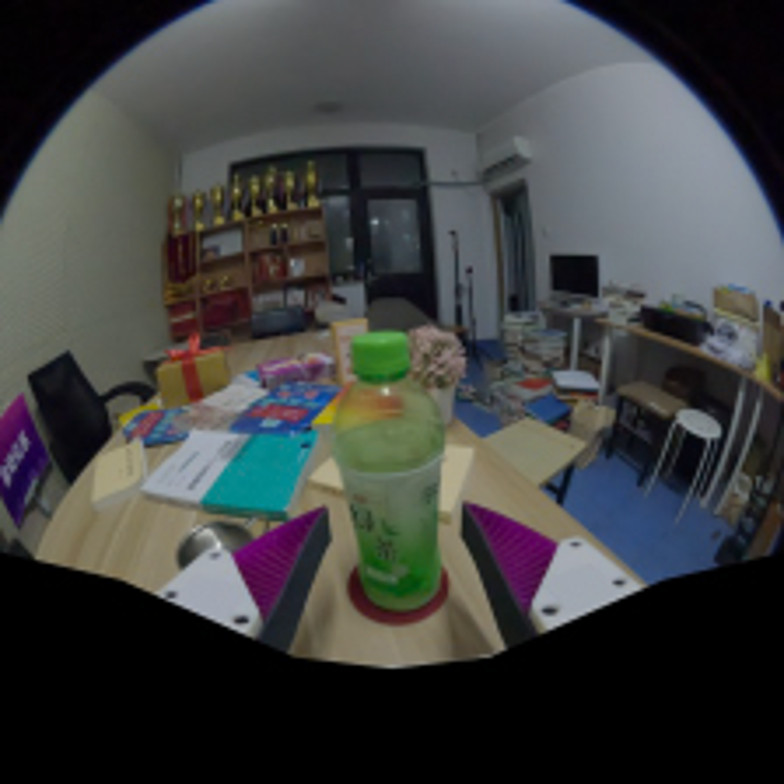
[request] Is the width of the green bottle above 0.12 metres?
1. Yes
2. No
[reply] 2
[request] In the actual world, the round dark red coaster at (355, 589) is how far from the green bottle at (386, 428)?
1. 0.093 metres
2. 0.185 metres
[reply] 2
